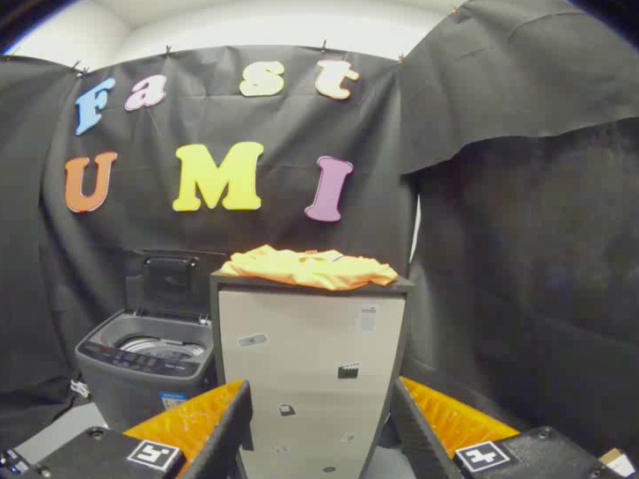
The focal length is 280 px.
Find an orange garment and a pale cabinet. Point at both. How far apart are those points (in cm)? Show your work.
Orange garment: at (309, 267), depth ≈ 54.9 cm
Pale cabinet: at (311, 384), depth ≈ 54.8 cm
Difference across the image ≈ 27.9 cm
Depth difference = 54.9 − 54.8 = 0.1 cm
Distance = √(difference across the image² + depth difference²) = √(27.9² + 0.1²) = 27.9 cm
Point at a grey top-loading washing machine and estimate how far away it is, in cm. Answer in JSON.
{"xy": [148, 375], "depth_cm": 48.2}
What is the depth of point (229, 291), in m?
0.478
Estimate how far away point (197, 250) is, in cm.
103.6
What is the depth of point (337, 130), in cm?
102.7
